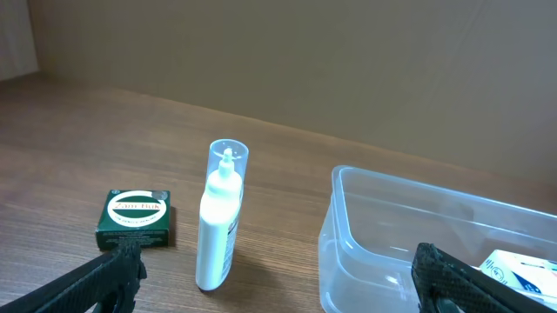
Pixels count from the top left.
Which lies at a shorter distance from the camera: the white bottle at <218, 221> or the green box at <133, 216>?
the white bottle
